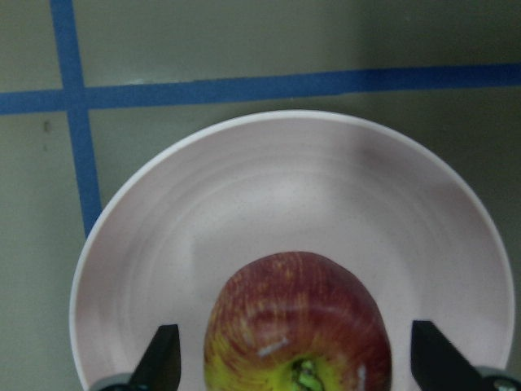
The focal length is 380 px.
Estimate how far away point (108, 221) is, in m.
0.16
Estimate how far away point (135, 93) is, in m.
0.17
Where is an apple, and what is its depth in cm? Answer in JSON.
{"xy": [295, 325], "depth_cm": 12.2}
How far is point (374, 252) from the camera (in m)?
0.19
